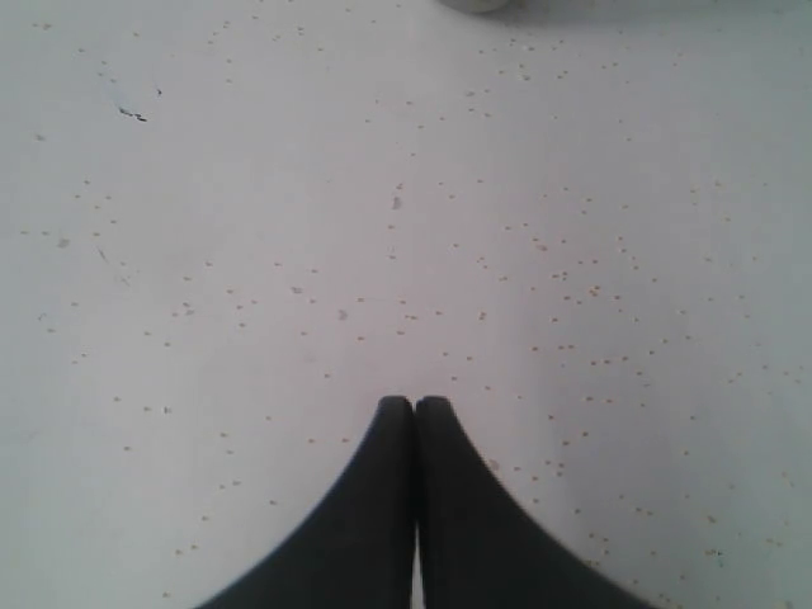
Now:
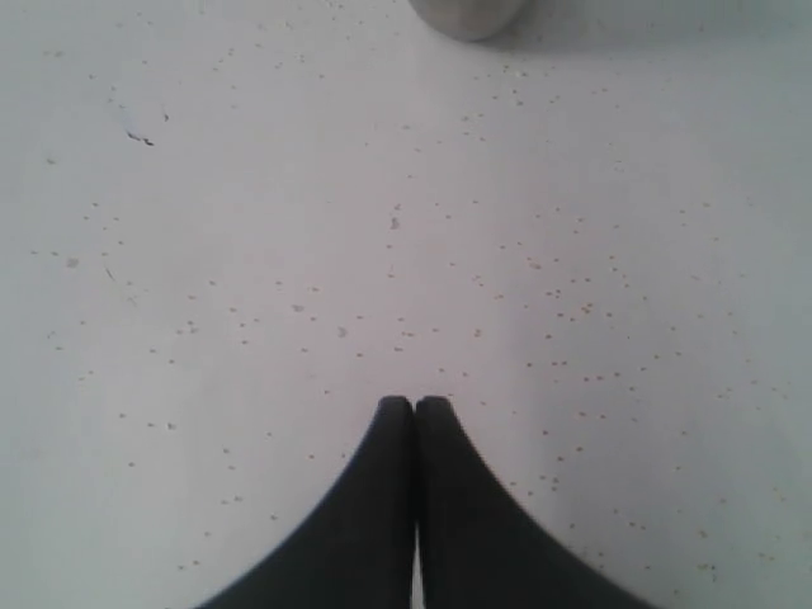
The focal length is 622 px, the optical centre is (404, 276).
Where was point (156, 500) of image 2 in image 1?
[153, 486]
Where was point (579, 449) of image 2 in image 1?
[585, 435]
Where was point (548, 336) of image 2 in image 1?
[554, 320]
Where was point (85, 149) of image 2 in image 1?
[76, 124]
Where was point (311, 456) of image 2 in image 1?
[311, 441]
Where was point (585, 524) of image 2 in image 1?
[591, 511]
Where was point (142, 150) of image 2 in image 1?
[134, 126]
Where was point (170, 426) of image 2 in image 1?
[166, 410]
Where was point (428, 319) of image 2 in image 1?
[431, 301]
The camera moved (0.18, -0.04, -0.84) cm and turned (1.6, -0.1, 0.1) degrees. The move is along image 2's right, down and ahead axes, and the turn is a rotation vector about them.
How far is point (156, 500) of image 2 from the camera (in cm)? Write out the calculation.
In image 1: (153, 486)
Lens distortion: small
Corrected for the turn = (153, 486) rotated by (-1.6, 0.1, -0.1) degrees = (152, 506)
Shift in y = 506 - 500 = 6 px, too small to triangulate
Estimated depth ≈ 26.0 cm
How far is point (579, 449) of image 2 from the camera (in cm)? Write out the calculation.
In image 1: (585, 435)
Lens distortion: small
Corrected for the turn = (585, 435) rotated by (-1.6, 0.1, -0.1) degrees = (588, 453)
Shift in x = 588 - 579 = 9 px, too small to triangulate
Estimated depth ≈ 27.9 cm
